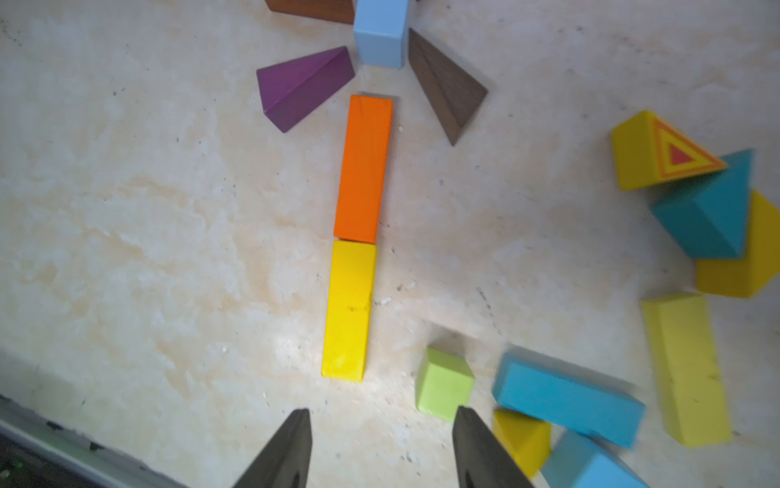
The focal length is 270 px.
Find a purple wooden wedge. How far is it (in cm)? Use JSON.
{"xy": [301, 86], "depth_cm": 17.2}
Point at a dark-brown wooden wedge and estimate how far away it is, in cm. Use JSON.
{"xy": [447, 89], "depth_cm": 16.1}
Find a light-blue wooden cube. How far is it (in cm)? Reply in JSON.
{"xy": [380, 34], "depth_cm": 16.3}
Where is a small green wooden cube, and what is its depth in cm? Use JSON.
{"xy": [443, 382], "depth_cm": 16.9}
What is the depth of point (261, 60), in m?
0.197
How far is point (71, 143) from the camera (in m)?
0.212
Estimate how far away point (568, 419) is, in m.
0.180
